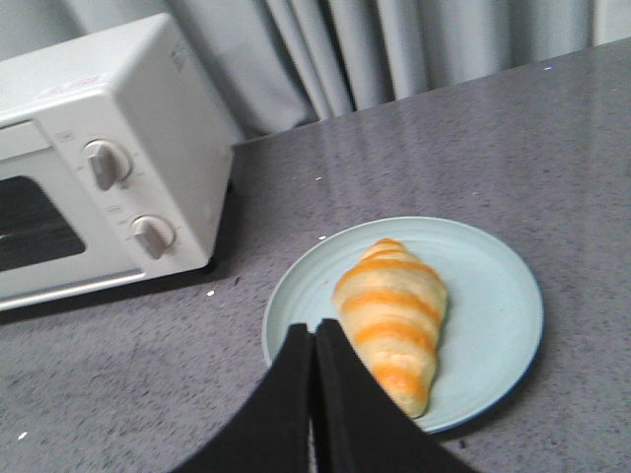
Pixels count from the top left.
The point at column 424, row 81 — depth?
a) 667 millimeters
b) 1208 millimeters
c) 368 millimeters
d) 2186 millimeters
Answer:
a)
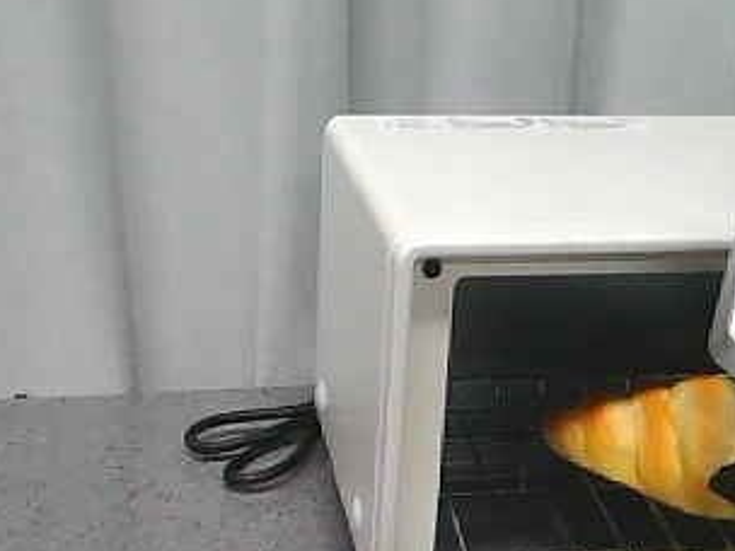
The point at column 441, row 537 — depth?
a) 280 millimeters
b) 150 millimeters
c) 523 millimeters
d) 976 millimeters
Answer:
c)
